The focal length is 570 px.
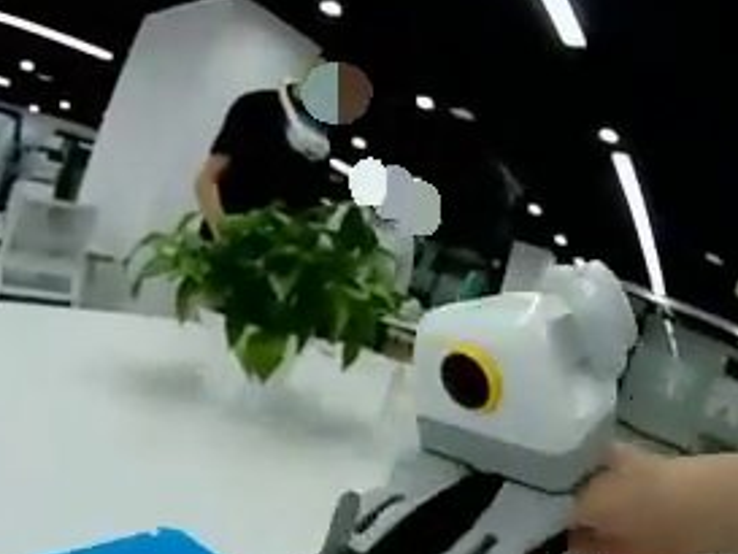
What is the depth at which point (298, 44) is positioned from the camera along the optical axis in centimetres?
348.4

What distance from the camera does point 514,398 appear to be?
190mm

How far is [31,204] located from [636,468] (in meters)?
2.974

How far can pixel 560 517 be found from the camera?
181 millimetres

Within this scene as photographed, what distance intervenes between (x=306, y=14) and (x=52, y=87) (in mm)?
2598

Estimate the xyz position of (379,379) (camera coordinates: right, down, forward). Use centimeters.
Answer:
(2.8, 25.9, 142.7)

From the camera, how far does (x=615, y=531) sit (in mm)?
207

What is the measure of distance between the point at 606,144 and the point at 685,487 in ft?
13.523

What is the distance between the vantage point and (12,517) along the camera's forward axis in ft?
1.092

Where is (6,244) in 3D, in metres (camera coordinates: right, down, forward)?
(-1.768, -0.255, 2.432)

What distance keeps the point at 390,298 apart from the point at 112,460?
1.540 ft

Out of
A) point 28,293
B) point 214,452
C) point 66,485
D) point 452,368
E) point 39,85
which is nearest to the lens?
point 452,368

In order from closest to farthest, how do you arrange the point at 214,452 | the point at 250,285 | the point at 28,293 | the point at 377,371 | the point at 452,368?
the point at 452,368, the point at 214,452, the point at 250,285, the point at 377,371, the point at 28,293

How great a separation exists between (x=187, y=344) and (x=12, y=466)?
0.713 meters

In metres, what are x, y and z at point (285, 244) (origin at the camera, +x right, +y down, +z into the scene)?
(-0.112, -0.045, 0.772)

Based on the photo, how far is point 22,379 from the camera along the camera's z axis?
0.618 meters

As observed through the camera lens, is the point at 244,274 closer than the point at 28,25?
Yes

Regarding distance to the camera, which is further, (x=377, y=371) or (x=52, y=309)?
(x=377, y=371)

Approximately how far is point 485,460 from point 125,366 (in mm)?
757

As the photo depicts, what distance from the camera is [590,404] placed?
192 millimetres

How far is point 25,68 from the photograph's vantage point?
427.8 cm

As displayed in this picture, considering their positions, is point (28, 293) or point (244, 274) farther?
point (28, 293)

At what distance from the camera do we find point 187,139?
9.925ft
